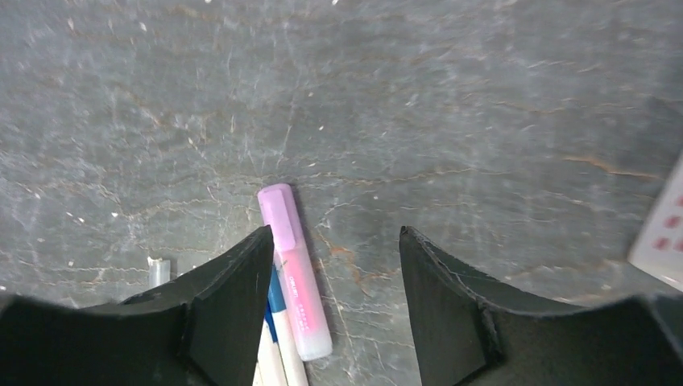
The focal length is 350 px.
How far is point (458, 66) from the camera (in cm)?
24.6
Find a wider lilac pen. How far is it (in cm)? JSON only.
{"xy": [278, 213], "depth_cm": 22.9}
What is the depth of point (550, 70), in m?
0.241
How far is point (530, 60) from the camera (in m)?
0.242
